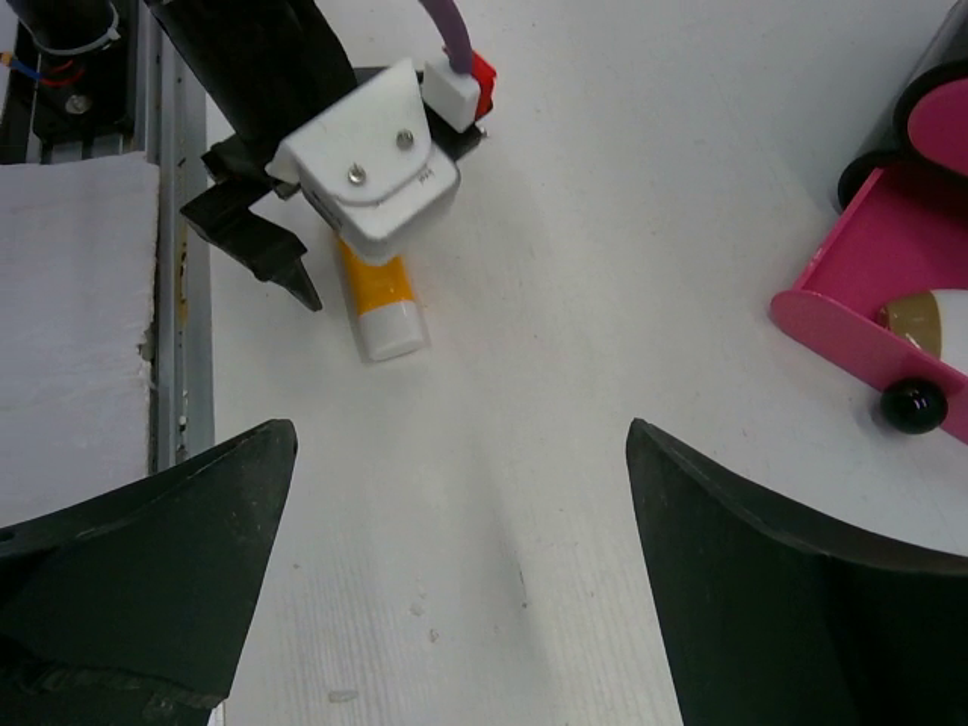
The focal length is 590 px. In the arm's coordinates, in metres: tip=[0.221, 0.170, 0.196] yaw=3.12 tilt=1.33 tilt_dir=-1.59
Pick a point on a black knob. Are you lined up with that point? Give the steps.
Black knob: pixel (912, 401)
Where the gripper would land if it went straight down: (471, 551)
Offset right in the picture: about 0.231 m
Offset up in the picture: about 0.071 m
Picture right, in the arm's axes = (cos(yaw), sin(yaw)) = (cos(3.12), sin(3.12)) = (-1.000, 0.022)
Picture up, in the arm's axes = (-sin(yaw), cos(yaw)) = (-0.022, -1.000)
Move = offset right * picture right + offset up * picture up = 0.231 * (-1.000, 0.022) + 0.071 * (-0.022, -1.000) = (-0.233, -0.066) m
Goal = tip + move = (0.221, 0.170) + (-0.233, -0.066) = (-0.012, 0.104) m
Distance to move = sqrt((-0.233)^2 + (-0.066)^2) = 0.242 m
Lined up (within 0.02 m)? 0.242 >= 0.02, so no
